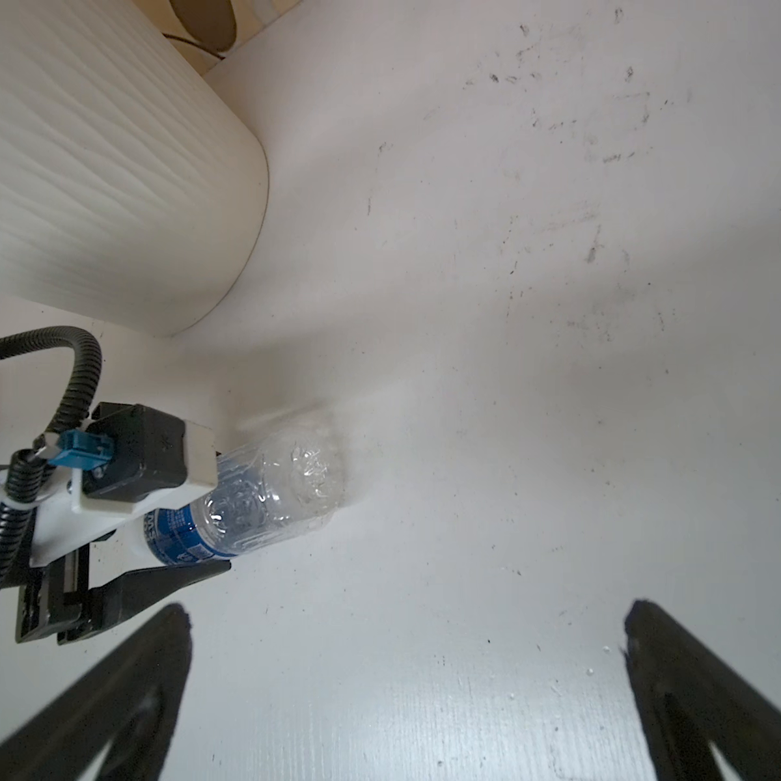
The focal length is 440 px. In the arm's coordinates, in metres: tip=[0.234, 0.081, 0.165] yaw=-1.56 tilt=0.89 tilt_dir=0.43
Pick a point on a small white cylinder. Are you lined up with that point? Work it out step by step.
Small white cylinder: pixel (5, 144)
Going straight down, the gripper lands at: (540, 571)
Error right in the image ≈ -0.238 m
Error up in the image ≈ 0.213 m
Image right, in the arm's axes = (cos(yaw), sin(yaw)) = (cos(-1.56), sin(-1.56)) = (0.011, -1.000)
Image up, in the arm's axes = (-sin(yaw), cos(yaw)) = (1.000, 0.011)
Move = error right × image right + error up × image up = -0.238 × (0.011, -1.000) + 0.213 × (1.000, 0.011) = (0.210, 0.240) m
New position = tip + move = (0.234, 0.081) + (0.210, 0.240) = (0.444, 0.321) m
Distance to move = √(0.210² + 0.240²) = 0.319 m
Lined up (within 0.02 m)? 0.319 ≥ 0.02, so no
